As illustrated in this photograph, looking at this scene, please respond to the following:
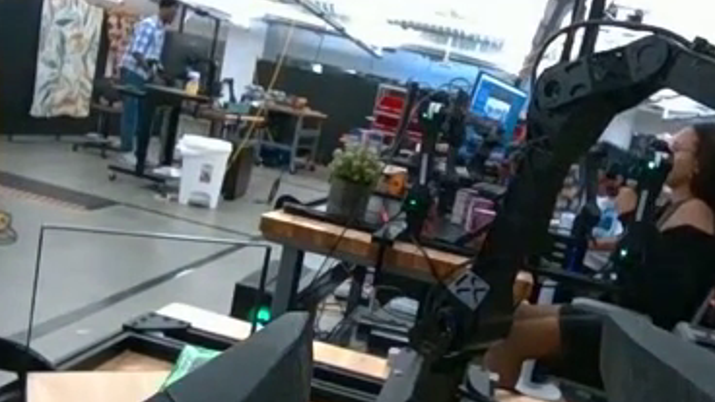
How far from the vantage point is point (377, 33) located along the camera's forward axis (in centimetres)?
519.5

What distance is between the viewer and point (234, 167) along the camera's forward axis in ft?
18.841

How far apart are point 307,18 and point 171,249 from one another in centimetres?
224.2

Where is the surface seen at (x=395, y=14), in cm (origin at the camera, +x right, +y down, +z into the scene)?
(31.5, -149.0, 511.4)

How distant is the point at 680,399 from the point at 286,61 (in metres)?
5.604

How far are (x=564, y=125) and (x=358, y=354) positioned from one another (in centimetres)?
43.3

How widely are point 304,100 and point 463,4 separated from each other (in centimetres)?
154.4

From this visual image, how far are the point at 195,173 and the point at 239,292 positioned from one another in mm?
3350

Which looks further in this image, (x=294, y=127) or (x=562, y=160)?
(x=294, y=127)

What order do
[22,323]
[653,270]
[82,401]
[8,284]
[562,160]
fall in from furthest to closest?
[8,284] > [22,323] > [653,270] > [562,160] > [82,401]

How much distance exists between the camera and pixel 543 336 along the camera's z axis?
2.338 metres

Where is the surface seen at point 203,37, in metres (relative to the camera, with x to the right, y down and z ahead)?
(-1.294, -1.378, 5.530)

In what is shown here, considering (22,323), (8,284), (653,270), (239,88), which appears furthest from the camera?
(239,88)

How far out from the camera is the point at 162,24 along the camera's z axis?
5420 millimetres

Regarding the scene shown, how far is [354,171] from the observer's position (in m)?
2.088

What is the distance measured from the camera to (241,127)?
575.2cm

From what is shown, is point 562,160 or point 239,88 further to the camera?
point 239,88

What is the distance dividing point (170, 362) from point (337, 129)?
4.803m

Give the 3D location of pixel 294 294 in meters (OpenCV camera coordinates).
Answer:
(-0.191, 0.289, 1.954)

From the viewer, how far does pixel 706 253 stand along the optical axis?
166.9 cm

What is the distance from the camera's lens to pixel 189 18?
5.571m

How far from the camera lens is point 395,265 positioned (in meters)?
1.790

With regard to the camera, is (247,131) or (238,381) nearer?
(238,381)
